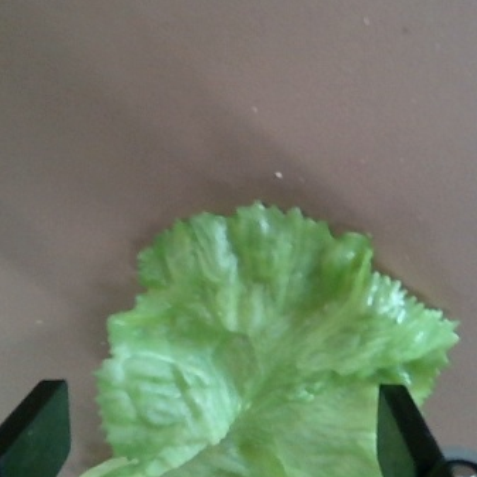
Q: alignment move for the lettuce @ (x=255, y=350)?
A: 0.8 cm to the right / 0.4 cm up
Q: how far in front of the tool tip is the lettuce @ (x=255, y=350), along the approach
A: 2.7 cm
